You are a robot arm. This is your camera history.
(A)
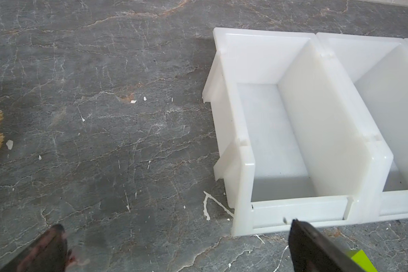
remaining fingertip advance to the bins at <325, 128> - 14 cm
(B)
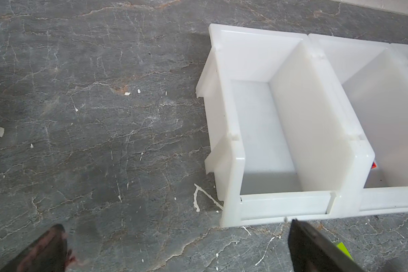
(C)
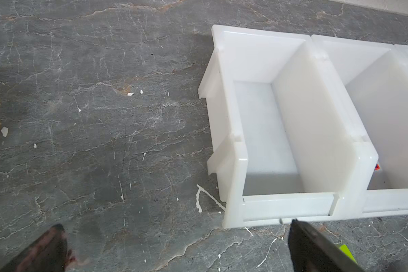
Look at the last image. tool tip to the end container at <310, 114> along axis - 16 cm
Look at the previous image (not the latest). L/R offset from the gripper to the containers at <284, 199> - Right by 9 cm
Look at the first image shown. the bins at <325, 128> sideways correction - Right by 15 cm
